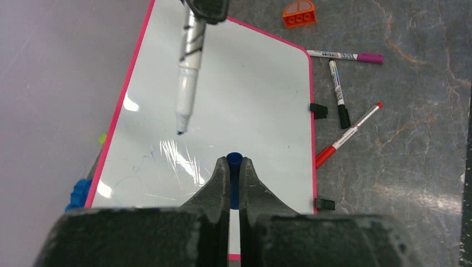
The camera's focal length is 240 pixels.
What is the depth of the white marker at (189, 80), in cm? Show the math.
Real size ~ 5.0 cm
Opposite edges: (186, 131), (194, 16)
Size in the image = sqrt((194 - 186)**2 + (131 - 16)**2) = 115 px
Depth = focal length * real size / size in the image = 240 * 5.0 / 115 = 10.4 cm
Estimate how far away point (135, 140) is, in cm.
27.2
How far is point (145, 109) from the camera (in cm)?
28.8
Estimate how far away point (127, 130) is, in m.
0.272
